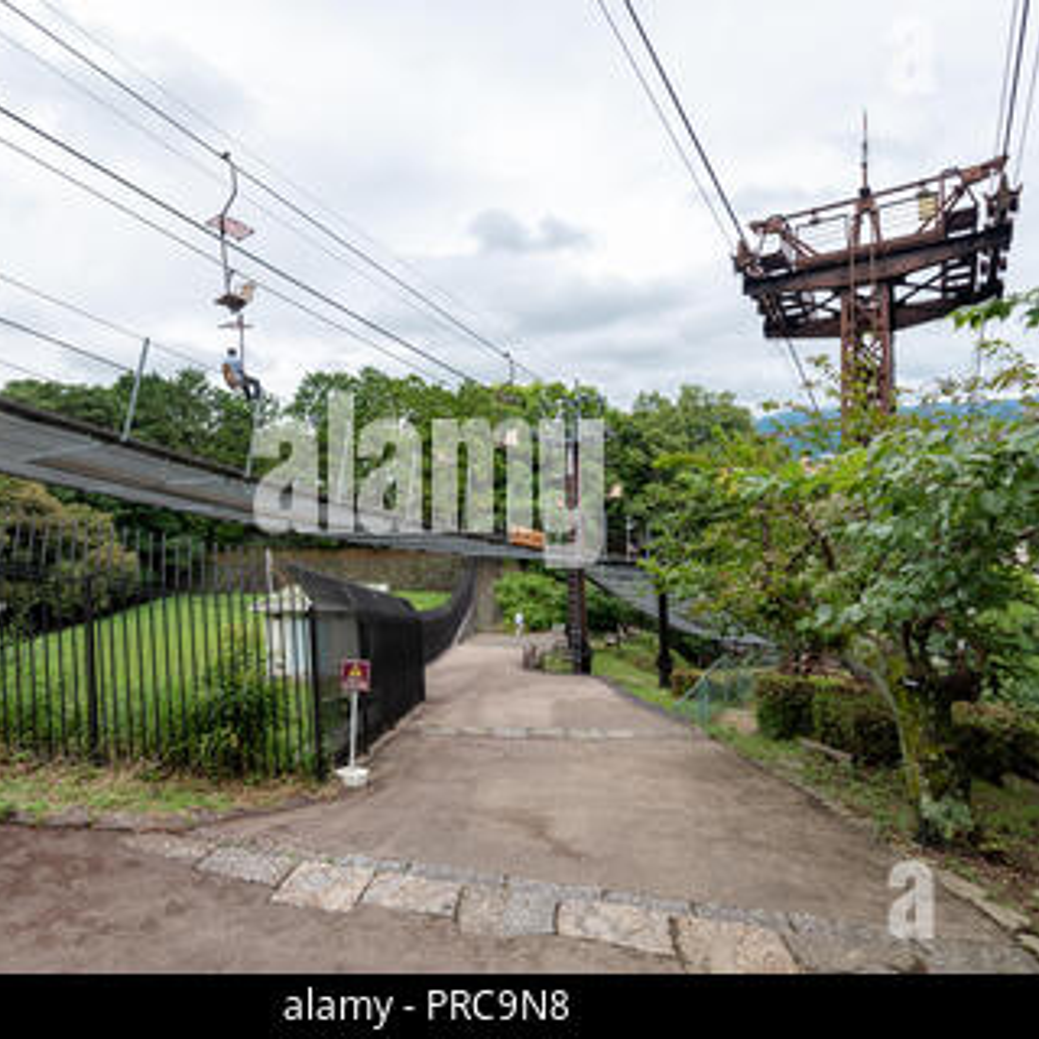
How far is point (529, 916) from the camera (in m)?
3.480
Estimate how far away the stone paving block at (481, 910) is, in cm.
354.9
